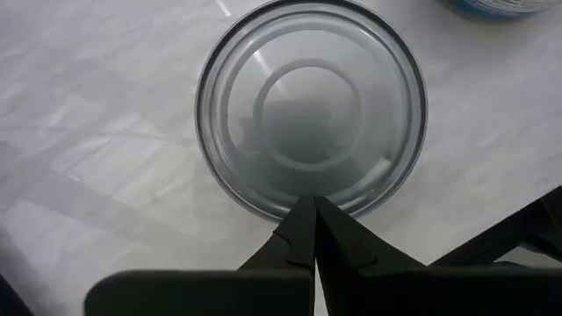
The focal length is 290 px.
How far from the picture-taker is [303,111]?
0.124m

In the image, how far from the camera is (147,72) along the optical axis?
0.139 meters

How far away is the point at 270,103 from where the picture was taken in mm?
124

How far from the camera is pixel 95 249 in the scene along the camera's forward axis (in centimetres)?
14.9

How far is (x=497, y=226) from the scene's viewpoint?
0.146m

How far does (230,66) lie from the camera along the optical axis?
121 mm

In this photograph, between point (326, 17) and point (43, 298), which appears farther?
point (43, 298)

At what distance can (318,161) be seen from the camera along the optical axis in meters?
0.126

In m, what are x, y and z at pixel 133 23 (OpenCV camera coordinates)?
(-0.073, -0.067, 0.137)

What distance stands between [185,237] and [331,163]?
0.280 feet

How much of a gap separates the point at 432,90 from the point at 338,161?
0.206 feet

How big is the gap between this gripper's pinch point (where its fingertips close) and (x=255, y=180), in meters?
0.030

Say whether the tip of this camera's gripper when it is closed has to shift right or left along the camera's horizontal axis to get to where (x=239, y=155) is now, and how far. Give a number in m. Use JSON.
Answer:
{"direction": "left", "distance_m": 0.029}

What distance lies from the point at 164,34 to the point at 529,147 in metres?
0.191

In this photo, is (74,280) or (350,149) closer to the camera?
(350,149)

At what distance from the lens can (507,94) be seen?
0.461 ft

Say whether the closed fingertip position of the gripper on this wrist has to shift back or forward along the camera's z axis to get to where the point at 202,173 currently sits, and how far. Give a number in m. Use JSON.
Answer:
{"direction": "forward", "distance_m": 0.035}

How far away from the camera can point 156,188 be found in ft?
0.478

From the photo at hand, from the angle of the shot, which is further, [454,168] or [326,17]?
[454,168]

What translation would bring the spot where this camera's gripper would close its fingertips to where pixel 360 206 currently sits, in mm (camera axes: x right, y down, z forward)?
(24, 1, 15)

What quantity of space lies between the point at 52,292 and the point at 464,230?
0.221 meters

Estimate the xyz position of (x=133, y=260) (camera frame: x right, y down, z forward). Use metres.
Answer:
(-0.079, 0.053, 0.150)

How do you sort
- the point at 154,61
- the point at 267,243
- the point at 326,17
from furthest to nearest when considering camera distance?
1. the point at 154,61
2. the point at 326,17
3. the point at 267,243

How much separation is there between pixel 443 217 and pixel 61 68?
0.675ft

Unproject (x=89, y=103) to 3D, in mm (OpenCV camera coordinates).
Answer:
(-97, -29, 141)

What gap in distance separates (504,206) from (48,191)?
0.772ft

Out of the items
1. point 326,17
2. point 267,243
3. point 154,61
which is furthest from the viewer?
point 154,61
